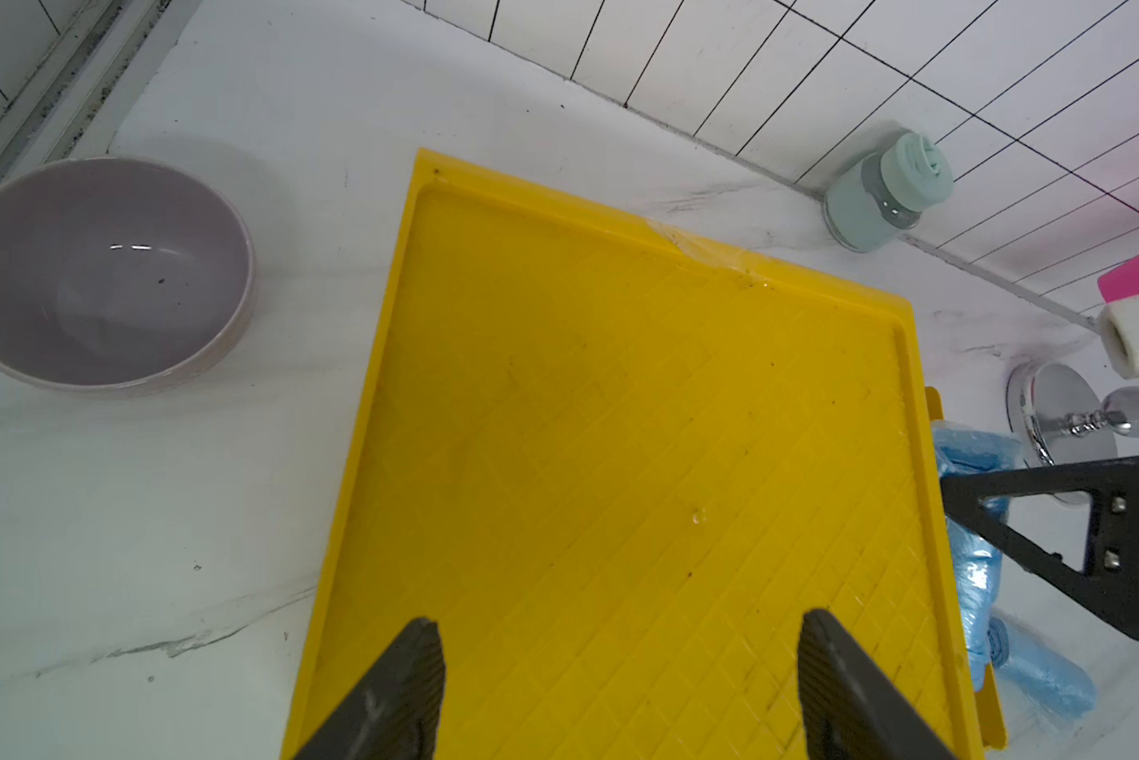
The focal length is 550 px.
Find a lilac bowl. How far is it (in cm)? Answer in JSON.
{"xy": [96, 274], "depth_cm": 29.6}
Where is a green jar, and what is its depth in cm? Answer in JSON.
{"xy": [886, 193], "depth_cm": 50.8}
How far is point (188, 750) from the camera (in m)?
0.262
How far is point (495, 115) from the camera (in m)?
0.446
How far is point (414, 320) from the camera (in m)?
0.149
